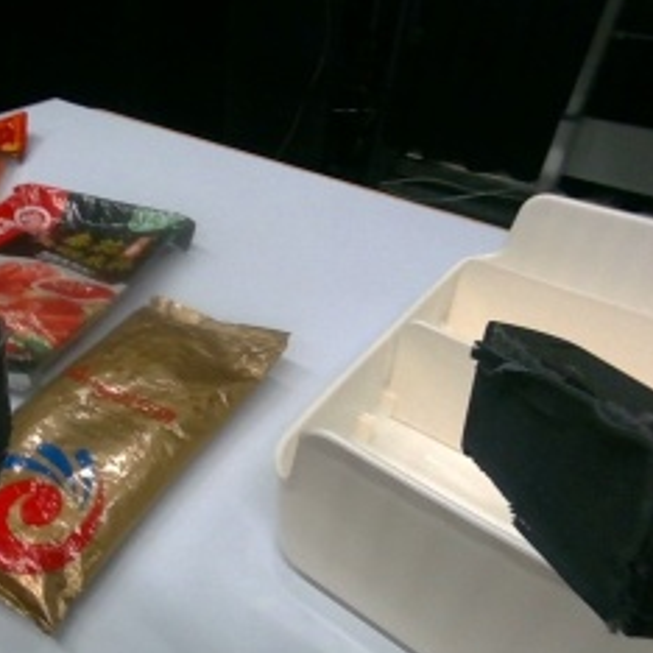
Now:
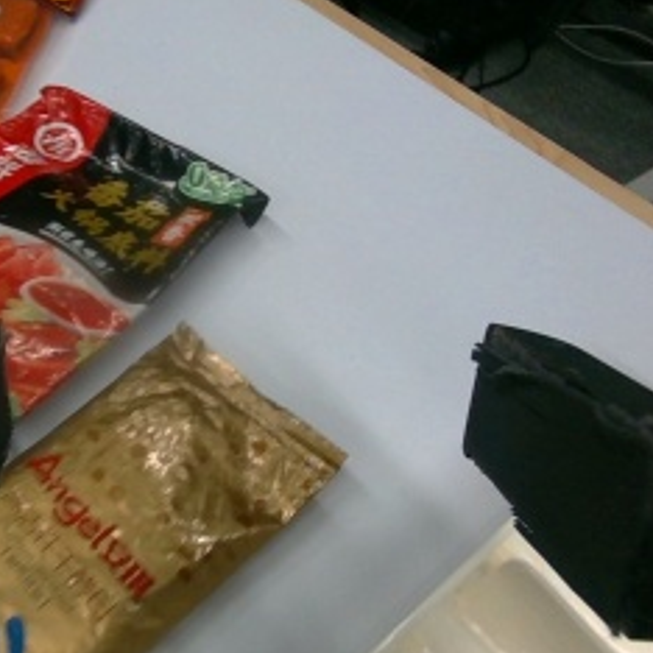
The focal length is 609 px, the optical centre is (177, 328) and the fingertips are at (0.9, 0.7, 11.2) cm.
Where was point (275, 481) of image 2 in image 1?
[245, 358]
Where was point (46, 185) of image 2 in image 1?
[31, 236]
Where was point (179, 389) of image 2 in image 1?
[162, 324]
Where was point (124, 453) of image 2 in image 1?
[134, 357]
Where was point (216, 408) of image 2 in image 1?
[191, 330]
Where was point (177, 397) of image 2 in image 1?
[162, 327]
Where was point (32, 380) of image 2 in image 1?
[56, 328]
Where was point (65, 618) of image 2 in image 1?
[118, 442]
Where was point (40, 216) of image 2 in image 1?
[33, 249]
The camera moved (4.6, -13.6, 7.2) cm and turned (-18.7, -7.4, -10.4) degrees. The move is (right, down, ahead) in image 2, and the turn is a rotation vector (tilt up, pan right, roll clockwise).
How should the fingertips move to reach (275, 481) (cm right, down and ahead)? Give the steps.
In image 1: (245, 358)
Lens distortion: small
With the camera's turn undone = (245, 358) rotated by (18.7, 7.4, 10.4) degrees = (342, 174)
Parallax in y = 174 - 481 = -307 px
Pixels from centre = 174 - 328 = -154 px
Depth = (focal length * move down - pixels from centre * move ahead) / parallax = (609 * (-13.6) - (-154) * 7.2) / (-307) = (-8282.4 - (-1108.8)) / (-307) = -7173.6 / (-307) = 23.4 cm
Right of the camera = (x - centre x) * depth / focal length = (275 - 177) * 23.4 / 609 = 3.8 cm
Down from the camera = (y - centre y) * depth / focal length = (481 - 328) * 23.4 / 609 = 5.9 cm
From the fingertips = (right, down, depth) - fingertips = (3.8, 5.9, 23.4) - (0.9, 0.7, 11.2) = (2.9, 5.2, 12.2) cm
Would closing now pinch that exact spot? no
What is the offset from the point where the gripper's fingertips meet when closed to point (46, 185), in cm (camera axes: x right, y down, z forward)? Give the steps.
In image 1: (31, 236)
Lens distortion: small
With the camera's turn undone = (31, 236) rotated by (18.7, 7.4, 10.4) degrees = (140, -2)
Parallax in y = -2 - 185 = -187 px
Pixels from centre = -2 - 328 = -330 px
Depth = (focal length * move down - pixels from centre * move ahead) / parallax = (609 * (-13.6) - (-330) * 7.2) / (-187) = (-8282.4 - (-2376)) / (-187) = -5906.4 / (-187) = 31.6 cm
Right of the camera = (x - centre x) * depth / focal length = (46 - 177) * 31.6 / 609 = -6.8 cm
Down from the camera = (y - centre y) * depth / focal length = (185 - 328) * 31.6 / 609 = -7.4 cm
From the fingertips = (right, down, depth) - fingertips = (-6.8, -7.4, 31.6) - (0.9, 0.7, 11.2) = (-7.7, -8.1, 20.4) cm
Would closing now pinch that exact spot? no
